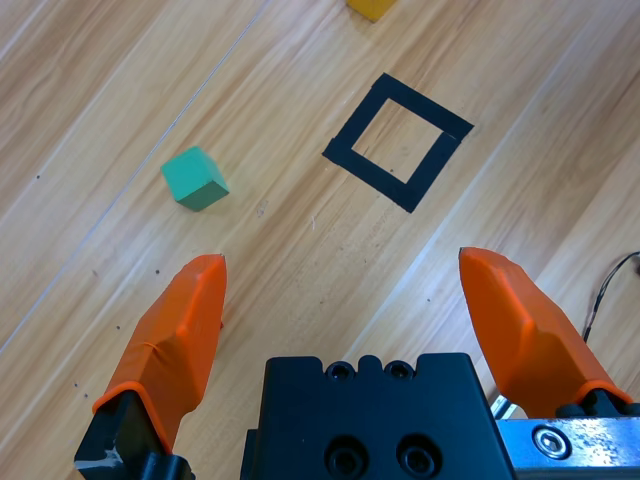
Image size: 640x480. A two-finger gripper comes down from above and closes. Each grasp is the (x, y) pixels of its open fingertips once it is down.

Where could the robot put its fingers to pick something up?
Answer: [[166, 201], [234, 162]]

